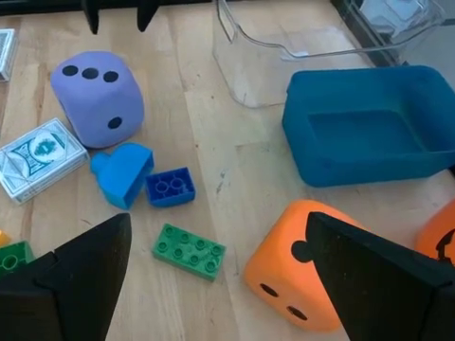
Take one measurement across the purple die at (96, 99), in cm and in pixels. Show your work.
Actual span ≈ 8.0 cm
Edge pixels: (66, 114), (135, 80)
Span in the image = √((135 − 66)² + (114 − 80)²) = 77 px
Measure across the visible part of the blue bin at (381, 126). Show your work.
Actual span ≈ 13.6 cm
Edge pixels: (383, 68), (388, 180)
Span in the image = √((388 − 383)² + (180 − 68)²) = 112 px
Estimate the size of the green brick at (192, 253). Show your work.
Actual span ≈ 6.3 cm
Edge pixels: (157, 239), (220, 264)
Span in the image = √((220 − 157)² + (264 − 239)²) = 68 px
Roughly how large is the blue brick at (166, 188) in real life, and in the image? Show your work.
Actual span ≈ 4.9 cm
Edge pixels: (147, 193), (193, 183)
Span in the image = √((193 − 147)² + (193 − 183)²) = 47 px
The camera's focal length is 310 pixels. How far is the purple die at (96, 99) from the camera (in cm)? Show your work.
Depth = focal length × actual span / span in the image = 310 × 8.0 / 77 = 32.2 cm
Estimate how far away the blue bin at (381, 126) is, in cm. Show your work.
Depth = focal length × actual span / span in the image = 310 × 13.6 / 112 = 37.6 cm
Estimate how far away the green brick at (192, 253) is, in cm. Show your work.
Depth = focal length × actual span / span in the image = 310 × 6.3 / 68 = 28.7 cm
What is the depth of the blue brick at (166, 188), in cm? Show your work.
Depth = focal length × actual span / span in the image = 310 × 4.9 / 47 = 32.3 cm
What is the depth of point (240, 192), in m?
0.342
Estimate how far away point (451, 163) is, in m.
0.322
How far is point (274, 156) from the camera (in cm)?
36.9
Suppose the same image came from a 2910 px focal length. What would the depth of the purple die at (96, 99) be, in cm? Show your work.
Depth = focal length × actual span / span in the image = 2910 × 8.0 / 77 = 302.3 cm
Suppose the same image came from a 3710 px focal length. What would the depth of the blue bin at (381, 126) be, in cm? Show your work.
Depth = focal length × actual span / span in the image = 3710 × 13.6 / 112 = 450.5 cm
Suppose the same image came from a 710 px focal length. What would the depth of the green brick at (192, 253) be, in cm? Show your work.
Depth = focal length × actual span / span in the image = 710 × 6.3 / 68 = 65.8 cm
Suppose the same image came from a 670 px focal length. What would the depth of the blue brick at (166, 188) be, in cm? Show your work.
Depth = focal length × actual span / span in the image = 670 × 4.9 / 47 = 69.9 cm
